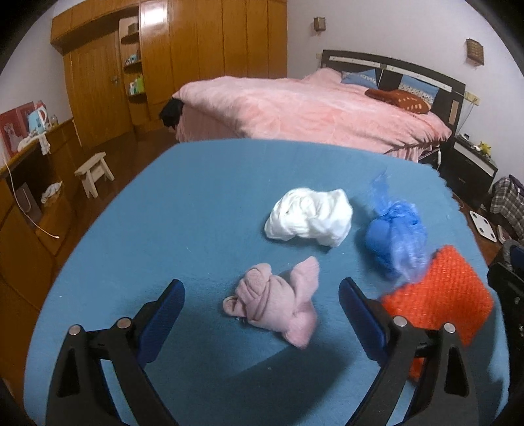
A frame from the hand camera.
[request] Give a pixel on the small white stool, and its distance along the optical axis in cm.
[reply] 95,170, 114 cm
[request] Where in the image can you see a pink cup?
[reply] I don't see a pink cup.
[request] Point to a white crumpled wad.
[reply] 309,217
